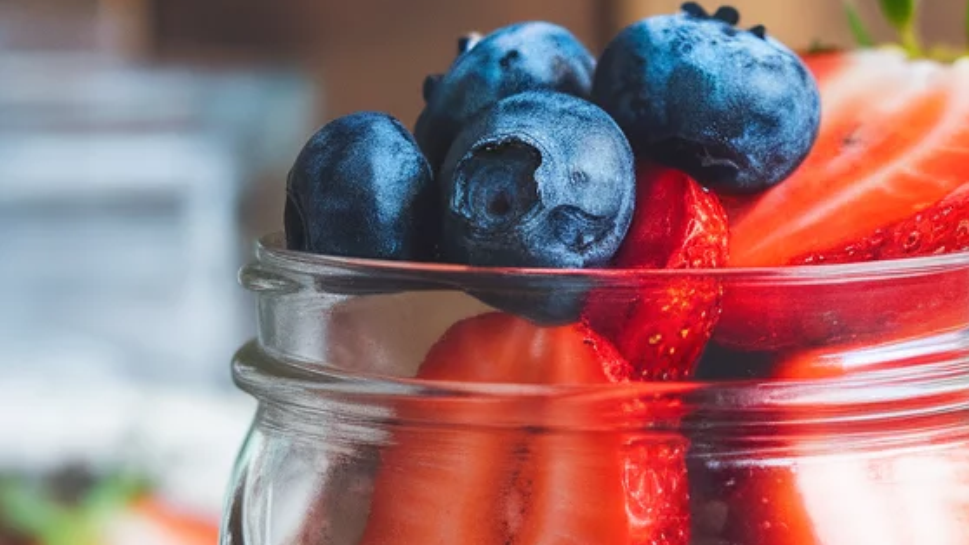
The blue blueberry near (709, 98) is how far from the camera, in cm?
approximately 32.0 centimetres
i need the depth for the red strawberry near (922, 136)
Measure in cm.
approximately 33.3 centimetres
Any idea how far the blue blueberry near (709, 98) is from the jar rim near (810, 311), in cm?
approximately 2.0 centimetres
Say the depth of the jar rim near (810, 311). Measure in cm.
approximately 32.2 centimetres
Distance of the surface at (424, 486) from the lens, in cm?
approximately 32.7 centimetres
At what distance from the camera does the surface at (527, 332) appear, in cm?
approximately 31.9 centimetres
